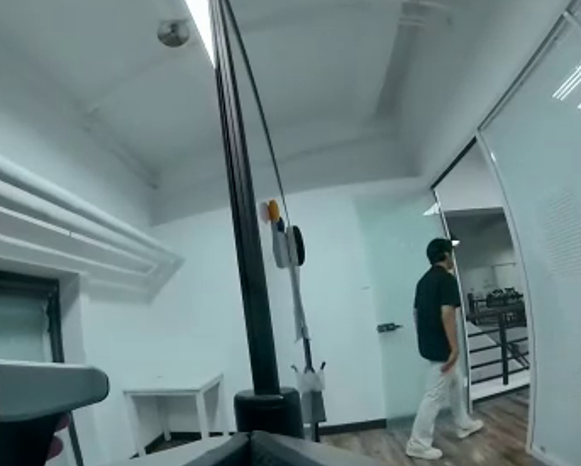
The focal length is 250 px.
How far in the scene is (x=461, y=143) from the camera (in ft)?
7.164

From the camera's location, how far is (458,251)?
107.40 inches

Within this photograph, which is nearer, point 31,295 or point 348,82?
point 31,295

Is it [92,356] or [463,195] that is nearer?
[92,356]

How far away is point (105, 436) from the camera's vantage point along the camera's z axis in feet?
4.292

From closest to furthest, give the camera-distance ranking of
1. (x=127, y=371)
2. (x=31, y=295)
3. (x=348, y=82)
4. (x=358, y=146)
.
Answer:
(x=31, y=295) → (x=127, y=371) → (x=348, y=82) → (x=358, y=146)

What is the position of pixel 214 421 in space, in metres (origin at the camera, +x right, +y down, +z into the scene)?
(-0.771, 1.954, 2.118)

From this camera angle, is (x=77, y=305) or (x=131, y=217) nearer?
(x=77, y=305)

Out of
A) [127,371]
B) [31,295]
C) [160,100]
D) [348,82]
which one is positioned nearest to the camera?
[31,295]

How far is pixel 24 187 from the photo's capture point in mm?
942

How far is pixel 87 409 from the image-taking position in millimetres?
1279

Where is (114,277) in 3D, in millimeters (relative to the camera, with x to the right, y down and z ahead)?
(-1737, 355, 2159)

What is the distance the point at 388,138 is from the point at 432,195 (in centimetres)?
91.7

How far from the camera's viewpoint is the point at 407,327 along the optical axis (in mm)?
2313

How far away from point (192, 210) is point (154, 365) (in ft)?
6.209

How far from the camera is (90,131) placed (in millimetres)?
2115

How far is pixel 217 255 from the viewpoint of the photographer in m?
2.713

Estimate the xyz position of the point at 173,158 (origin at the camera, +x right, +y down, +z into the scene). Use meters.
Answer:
(-1.446, -1.014, 3.147)

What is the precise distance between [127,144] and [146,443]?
10.889 feet

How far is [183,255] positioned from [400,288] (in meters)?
2.334

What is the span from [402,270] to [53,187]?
285.5 centimetres

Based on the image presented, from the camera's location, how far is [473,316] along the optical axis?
2499mm

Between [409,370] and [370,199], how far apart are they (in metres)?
1.776
